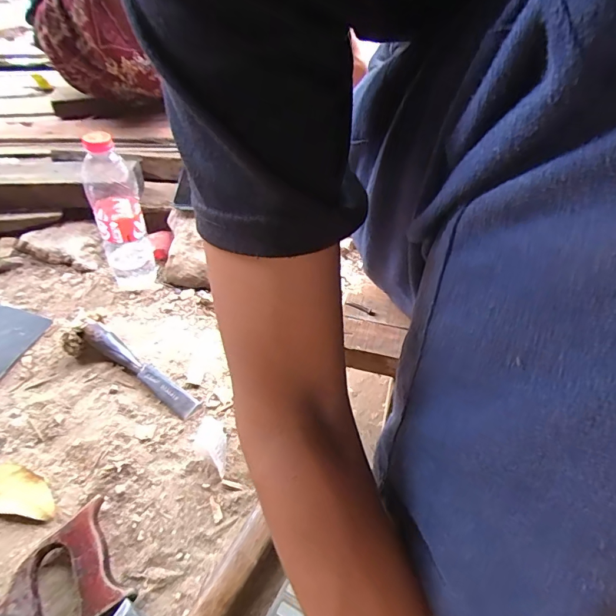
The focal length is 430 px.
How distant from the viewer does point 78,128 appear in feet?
3.305

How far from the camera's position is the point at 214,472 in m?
0.449

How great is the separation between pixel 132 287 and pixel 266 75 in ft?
1.806

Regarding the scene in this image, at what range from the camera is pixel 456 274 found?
155mm

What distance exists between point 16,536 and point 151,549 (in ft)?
0.440

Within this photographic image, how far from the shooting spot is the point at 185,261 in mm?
644

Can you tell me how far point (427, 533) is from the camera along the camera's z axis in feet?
0.657

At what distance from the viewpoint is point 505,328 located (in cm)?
13.6

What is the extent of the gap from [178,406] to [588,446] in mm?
446

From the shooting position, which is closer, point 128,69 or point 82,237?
point 82,237

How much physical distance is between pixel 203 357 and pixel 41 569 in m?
0.261

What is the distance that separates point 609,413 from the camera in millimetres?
116

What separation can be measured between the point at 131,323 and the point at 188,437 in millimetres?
204

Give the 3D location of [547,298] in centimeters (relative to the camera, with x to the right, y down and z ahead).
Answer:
(6.8, -0.3, 12.1)

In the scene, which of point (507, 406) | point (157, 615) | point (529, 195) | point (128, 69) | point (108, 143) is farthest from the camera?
point (128, 69)

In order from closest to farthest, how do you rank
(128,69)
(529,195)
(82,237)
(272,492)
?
(529,195) < (272,492) < (82,237) < (128,69)

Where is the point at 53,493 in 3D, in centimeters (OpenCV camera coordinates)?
(-26.5, 19.2, 44.2)

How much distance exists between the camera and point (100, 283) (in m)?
0.651

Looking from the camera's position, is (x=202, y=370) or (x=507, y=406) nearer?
(x=507, y=406)

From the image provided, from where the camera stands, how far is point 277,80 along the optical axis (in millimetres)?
164

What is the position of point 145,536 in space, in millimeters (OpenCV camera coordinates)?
(-158, 222, 413)

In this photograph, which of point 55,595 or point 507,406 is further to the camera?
point 55,595

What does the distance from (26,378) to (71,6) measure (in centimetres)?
61.2
